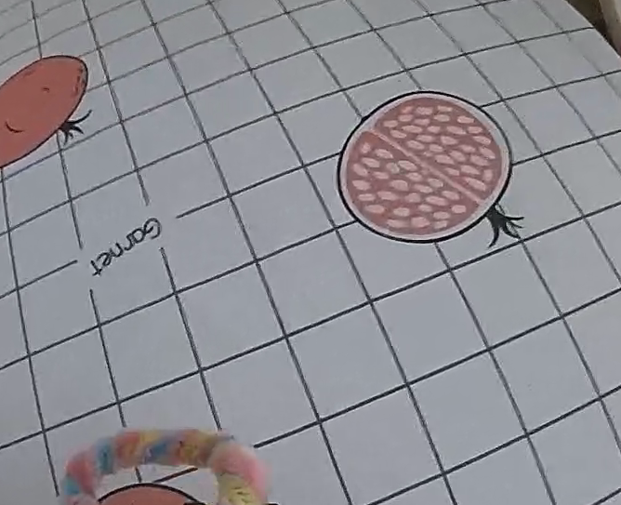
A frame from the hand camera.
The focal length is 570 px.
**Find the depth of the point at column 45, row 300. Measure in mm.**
Close to 195 mm.

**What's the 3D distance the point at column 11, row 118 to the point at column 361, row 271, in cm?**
approx 18.1 cm

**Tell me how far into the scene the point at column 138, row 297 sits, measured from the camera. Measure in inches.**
That's 7.6 in.

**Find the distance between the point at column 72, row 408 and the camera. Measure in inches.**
About 6.9 in.

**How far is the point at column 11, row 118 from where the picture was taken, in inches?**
That's 9.6 in.

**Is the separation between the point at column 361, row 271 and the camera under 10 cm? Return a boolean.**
False

